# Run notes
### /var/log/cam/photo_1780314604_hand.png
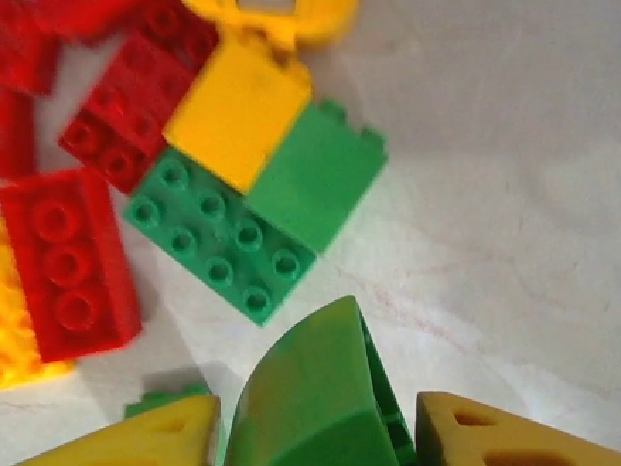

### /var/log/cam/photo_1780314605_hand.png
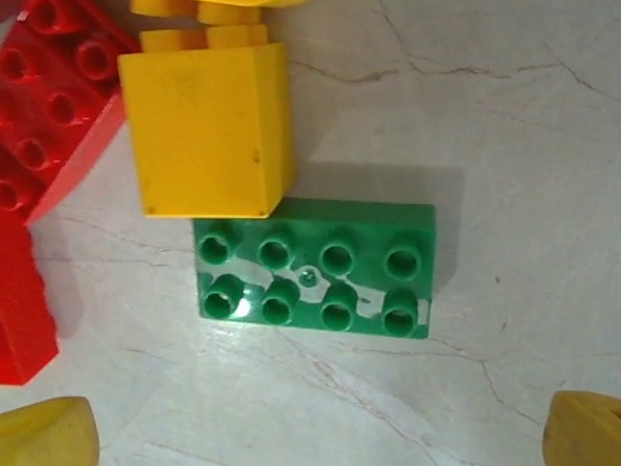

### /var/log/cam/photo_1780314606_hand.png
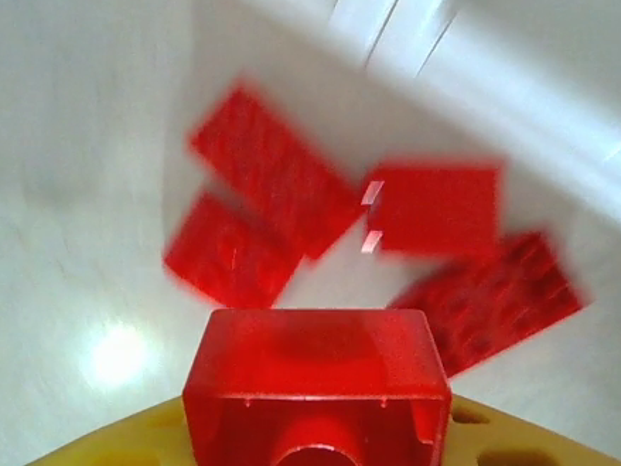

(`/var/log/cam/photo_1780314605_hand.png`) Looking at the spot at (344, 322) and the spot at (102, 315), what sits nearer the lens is the spot at (344, 322).
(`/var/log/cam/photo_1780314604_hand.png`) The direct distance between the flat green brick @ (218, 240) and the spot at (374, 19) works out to 0.097 m.
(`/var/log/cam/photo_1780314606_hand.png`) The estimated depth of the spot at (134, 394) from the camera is 0.229 m.
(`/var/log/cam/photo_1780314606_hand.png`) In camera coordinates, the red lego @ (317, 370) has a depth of 0.067 m.
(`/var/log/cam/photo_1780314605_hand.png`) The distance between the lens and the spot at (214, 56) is 0.118 m.
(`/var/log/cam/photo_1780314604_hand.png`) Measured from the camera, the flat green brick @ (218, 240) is 0.189 m away.
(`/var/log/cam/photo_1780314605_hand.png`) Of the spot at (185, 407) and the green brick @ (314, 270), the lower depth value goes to the green brick @ (314, 270).
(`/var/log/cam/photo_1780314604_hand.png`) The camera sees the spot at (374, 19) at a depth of 0.199 m.
